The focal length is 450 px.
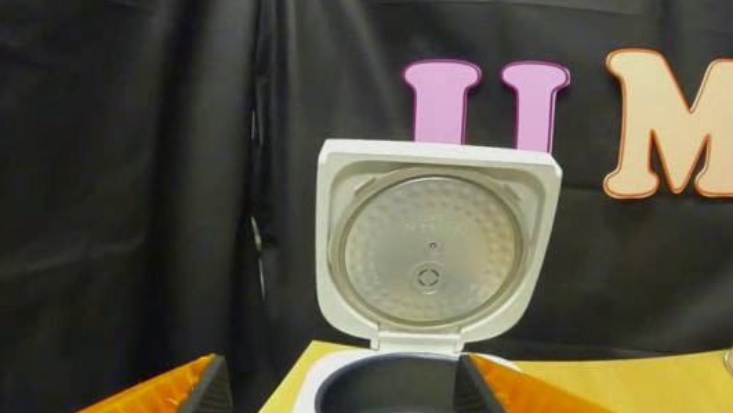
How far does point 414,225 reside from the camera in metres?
0.432

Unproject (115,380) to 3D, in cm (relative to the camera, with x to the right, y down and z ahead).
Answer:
(-36.8, 30.7, 53.9)

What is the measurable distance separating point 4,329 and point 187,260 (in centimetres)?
36.0

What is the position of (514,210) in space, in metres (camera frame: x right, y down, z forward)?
(0.143, 0.007, 0.412)

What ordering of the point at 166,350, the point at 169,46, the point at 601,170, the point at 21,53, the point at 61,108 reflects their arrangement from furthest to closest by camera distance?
1. the point at 601,170
2. the point at 166,350
3. the point at 169,46
4. the point at 61,108
5. the point at 21,53

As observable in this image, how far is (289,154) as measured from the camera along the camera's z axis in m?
0.839

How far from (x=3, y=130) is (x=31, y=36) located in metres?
0.131

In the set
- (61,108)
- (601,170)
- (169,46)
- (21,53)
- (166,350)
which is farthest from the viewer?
(601,170)

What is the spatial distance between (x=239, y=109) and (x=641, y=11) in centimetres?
83.7

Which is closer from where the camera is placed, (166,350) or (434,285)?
(434,285)

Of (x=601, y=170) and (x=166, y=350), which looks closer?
(x=166, y=350)

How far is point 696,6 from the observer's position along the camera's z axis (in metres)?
0.643

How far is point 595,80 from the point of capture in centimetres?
74.3

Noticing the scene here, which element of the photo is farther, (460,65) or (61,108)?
(460,65)

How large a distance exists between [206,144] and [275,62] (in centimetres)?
24.9

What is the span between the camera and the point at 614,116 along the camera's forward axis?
744mm

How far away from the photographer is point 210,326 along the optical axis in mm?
755

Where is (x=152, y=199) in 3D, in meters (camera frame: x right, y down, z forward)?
(-0.331, -0.007, 0.629)

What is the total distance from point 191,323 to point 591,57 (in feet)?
3.085

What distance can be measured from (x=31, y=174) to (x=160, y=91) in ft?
0.881

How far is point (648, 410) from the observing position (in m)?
0.521

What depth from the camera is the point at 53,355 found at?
44.2cm

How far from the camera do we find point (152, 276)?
0.642m
